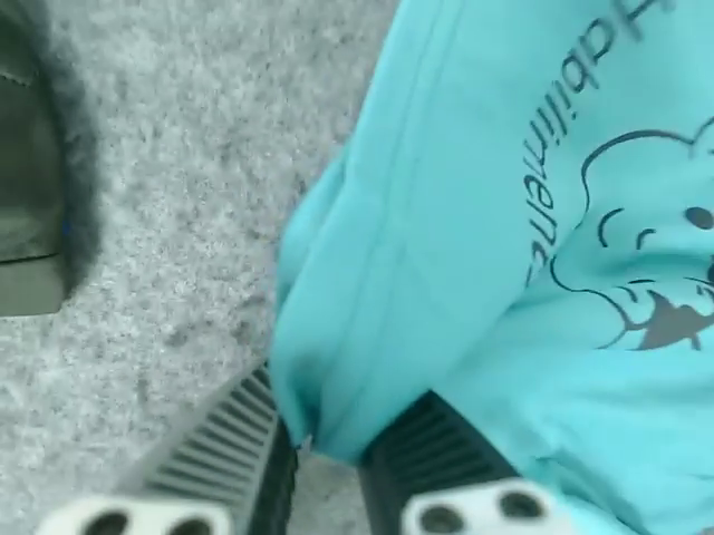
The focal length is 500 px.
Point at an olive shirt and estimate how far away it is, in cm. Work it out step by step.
Pixel: (28, 190)
Edges: (34, 49), (34, 314)
Apparent span = 314 - 49 = 265 px
Real span: about 9.0 cm
Distance = focal length * real span / apparent span = 500 * 9.0 / 265 = 17.0 cm
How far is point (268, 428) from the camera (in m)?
0.096
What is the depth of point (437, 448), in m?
0.091
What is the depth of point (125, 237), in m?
0.188
